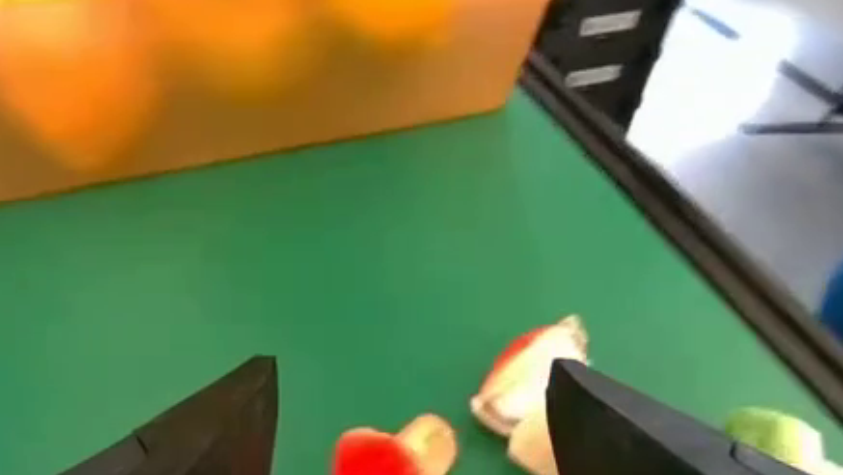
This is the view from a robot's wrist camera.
TCP line-up move for the tan-yellow basket near (182, 97): 7.0 cm to the left, 4.1 cm up
forward distance from the fingertips along the tool axis to the tan-yellow basket near (182, 97): 11.8 cm
